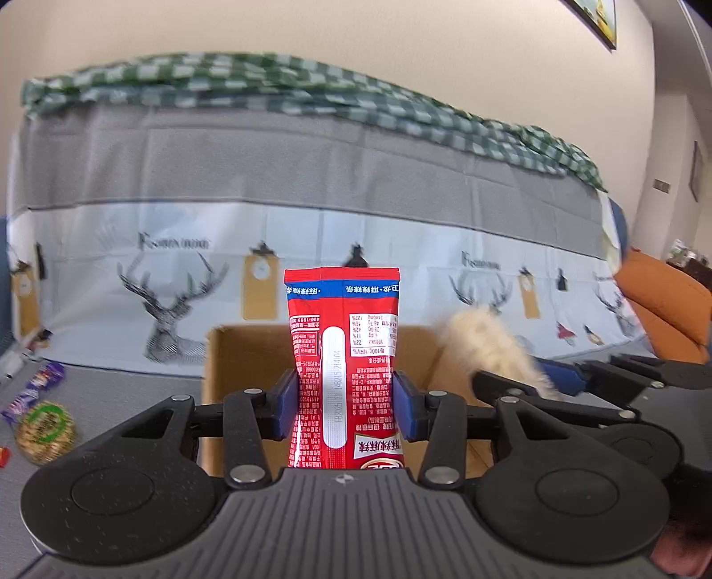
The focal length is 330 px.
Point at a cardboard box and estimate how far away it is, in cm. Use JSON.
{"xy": [245, 356], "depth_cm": 31.6}
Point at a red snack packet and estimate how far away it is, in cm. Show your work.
Location: (342, 310)
Opposite edges: (297, 368), (392, 367)
Span in the image = √((392 - 297)² + (368 - 367)²) = 95 px
Actual span ≈ 4.3 cm
Depth = focal length · actual span / span in the image = 330 · 4.3 / 95 = 14.9 cm
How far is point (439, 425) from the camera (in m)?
0.080
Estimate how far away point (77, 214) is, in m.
0.397
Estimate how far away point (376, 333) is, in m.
0.152
